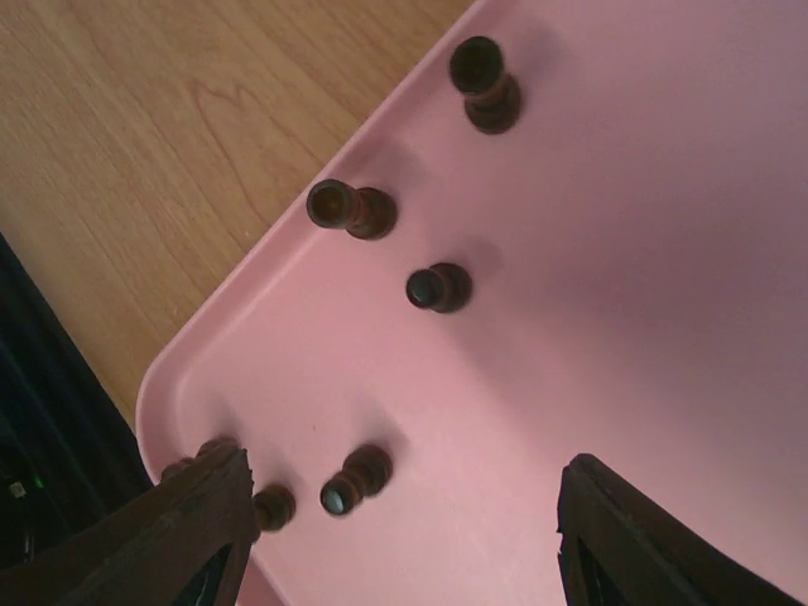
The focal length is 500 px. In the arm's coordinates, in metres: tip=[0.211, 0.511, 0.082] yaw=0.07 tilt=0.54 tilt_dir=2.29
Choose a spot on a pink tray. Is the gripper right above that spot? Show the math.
Pink tray: pixel (626, 230)
Going straight down, the gripper lands at: (478, 409)
Offset right in the image ~ 0.042 m
Offset up in the image ~ 0.053 m
Image right, in the arm's axes = (cos(yaw), sin(yaw)) = (cos(0.07), sin(0.07)) = (0.998, 0.070)
Image up, in the arm's axes = (-sin(yaw), cos(yaw)) = (-0.070, 0.998)
Move = offset right * image right + offset up * image up = 0.042 * (0.998, 0.070) + 0.053 * (-0.070, 0.998) = (0.038, 0.056) m
Target = tip + move = (0.211, 0.511) + (0.038, 0.056) = (0.249, 0.567) m
Length of the move = sqrt(0.038**2 + 0.056**2) = 0.068 m
Lined up (within 0.02 m)? 0.068 >= 0.02, so no
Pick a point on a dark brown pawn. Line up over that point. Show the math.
Dark brown pawn: pixel (477, 75)
Going straight down, the gripper lands at: (478, 409)
Offset right in the image ~ 0.007 m
Offset up in the image ~ 0.088 m
Image right, in the arm's axes = (cos(yaw), sin(yaw)) = (cos(0.07), sin(0.07)) = (0.998, 0.070)
Image up, in the arm's axes = (-sin(yaw), cos(yaw)) = (-0.070, 0.998)
Move = offset right * image right + offset up * image up = 0.007 * (0.998, 0.070) + 0.088 * (-0.070, 0.998) = (0.001, 0.088) m
Target = tip + move = (0.211, 0.511) + (0.001, 0.088) = (0.212, 0.599) m
Length of the move = sqrt(0.001**2 + 0.088**2) = 0.088 m
Lined up already (within 0.02 m)? 0.088 >= 0.02, so no
